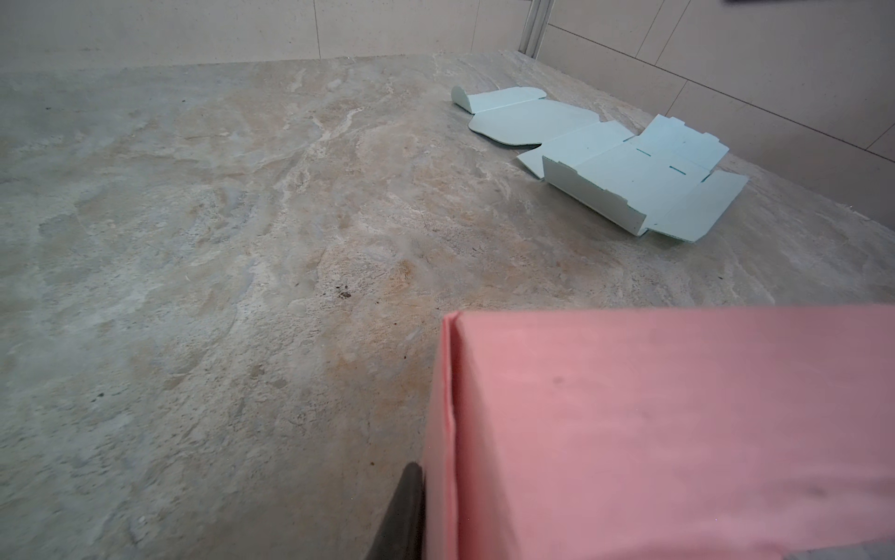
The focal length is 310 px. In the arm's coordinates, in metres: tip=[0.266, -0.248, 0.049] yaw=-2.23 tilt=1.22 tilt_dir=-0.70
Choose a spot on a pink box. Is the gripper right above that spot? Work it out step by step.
Pink box: pixel (694, 434)
Where the gripper would land: (429, 479)
Gap right in the picture ≈ 0.035 m
Gap up in the picture ≈ -0.008 m, ignoring height (the point only appears above the landing spot because of the viewpoint)
Picture right, in the arm's axes = (cos(yaw), sin(yaw)) = (cos(-2.23), sin(-2.23)) = (-0.612, -0.790)
Picture up, in the arm's axes = (-sin(yaw), cos(yaw)) = (0.790, -0.612)
Move = gap right × picture right + gap up × picture up = 0.035 × (-0.612, -0.790) + (-0.008) × (0.790, -0.612) = (-0.028, -0.023) m
Goal = tip + move = (0.266, -0.248) + (-0.028, -0.023) = (0.238, -0.271) m
Length of the move = √((-0.028)² + (-0.023)²) = 0.036 m
Lined up (within 0.02 m)? 0.036 ≥ 0.02, so no
